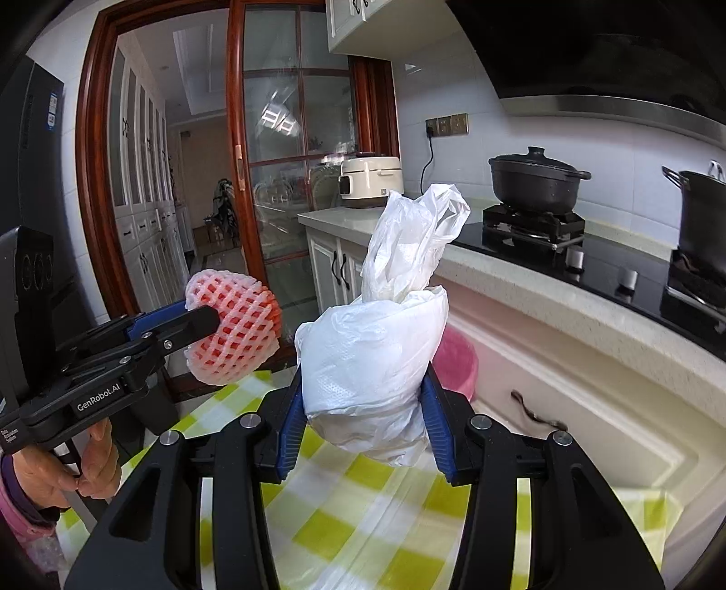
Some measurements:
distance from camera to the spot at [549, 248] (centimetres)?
47.1 centimetres
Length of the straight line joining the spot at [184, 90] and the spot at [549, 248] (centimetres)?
414.0 centimetres
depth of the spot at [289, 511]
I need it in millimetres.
270 millimetres
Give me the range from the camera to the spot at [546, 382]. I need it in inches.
14.2 inches
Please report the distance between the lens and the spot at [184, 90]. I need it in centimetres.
226.5 centimetres
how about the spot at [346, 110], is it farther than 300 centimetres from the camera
Nope
